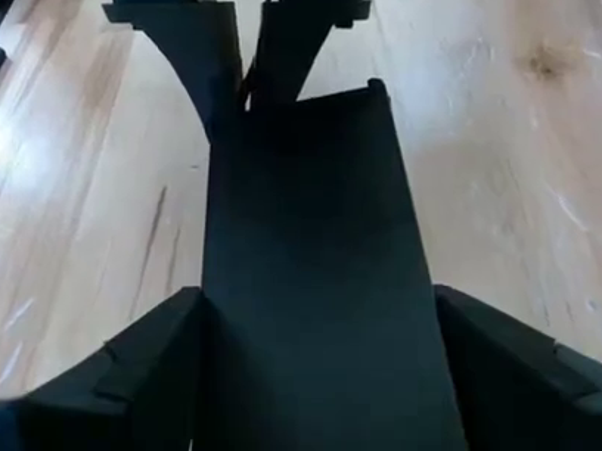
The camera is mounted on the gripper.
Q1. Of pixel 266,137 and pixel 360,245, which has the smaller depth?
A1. pixel 360,245

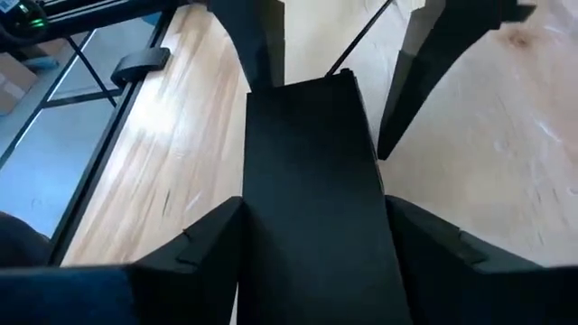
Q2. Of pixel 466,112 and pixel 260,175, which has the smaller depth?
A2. pixel 260,175

